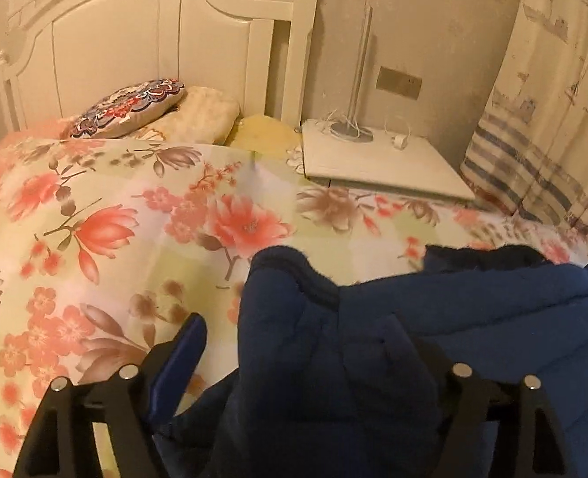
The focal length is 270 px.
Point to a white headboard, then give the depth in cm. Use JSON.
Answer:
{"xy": [142, 44], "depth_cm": 65.9}

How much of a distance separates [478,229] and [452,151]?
887 mm

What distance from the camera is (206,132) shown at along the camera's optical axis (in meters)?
0.623

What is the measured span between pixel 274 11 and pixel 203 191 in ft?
2.522

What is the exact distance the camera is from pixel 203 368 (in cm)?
15.4

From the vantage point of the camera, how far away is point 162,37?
2.154ft

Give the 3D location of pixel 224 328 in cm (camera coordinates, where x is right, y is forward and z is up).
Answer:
(-4.9, 18.0, -6.3)

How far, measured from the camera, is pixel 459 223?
1.033 feet

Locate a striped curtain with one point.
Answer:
[538, 131]

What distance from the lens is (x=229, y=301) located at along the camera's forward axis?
0.644 feet

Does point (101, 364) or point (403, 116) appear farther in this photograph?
point (403, 116)

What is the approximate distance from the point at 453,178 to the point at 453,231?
0.559 m

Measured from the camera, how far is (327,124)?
2.933 feet

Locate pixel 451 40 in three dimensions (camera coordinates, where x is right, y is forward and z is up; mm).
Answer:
(577, 673, 737)

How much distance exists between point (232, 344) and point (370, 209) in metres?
0.215

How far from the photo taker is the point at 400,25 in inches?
26.43

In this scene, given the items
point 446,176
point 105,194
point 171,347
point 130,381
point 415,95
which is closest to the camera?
point 130,381

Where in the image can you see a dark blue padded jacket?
(494, 308)

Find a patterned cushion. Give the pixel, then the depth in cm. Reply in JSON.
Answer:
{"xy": [129, 107], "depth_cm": 53.2}

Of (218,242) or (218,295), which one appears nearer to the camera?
(218,295)

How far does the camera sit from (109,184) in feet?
0.652

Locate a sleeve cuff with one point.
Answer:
[278, 273]

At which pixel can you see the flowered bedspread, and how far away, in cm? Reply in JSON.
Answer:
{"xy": [120, 229], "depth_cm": 17.4}
